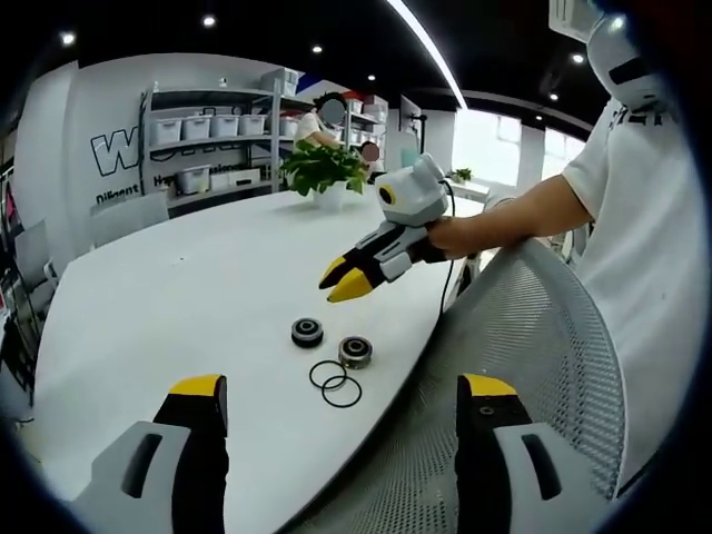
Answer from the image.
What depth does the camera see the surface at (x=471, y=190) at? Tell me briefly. The distance from the camera to the surface at (x=471, y=190) is 326.3 cm.
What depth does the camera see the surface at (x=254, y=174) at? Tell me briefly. The distance from the camera to the surface at (x=254, y=174) is 249.4 cm.
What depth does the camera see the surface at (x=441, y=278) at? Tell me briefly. The distance from the camera to the surface at (x=441, y=278) is 48.8 cm.
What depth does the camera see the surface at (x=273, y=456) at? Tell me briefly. The distance from the camera to the surface at (x=273, y=456) is 16.0 cm.
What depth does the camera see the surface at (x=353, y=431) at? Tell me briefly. The distance from the camera to the surface at (x=353, y=431) is 19.6 cm.
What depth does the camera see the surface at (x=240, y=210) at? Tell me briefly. The distance from the camera to the surface at (x=240, y=210) is 98.4 cm.
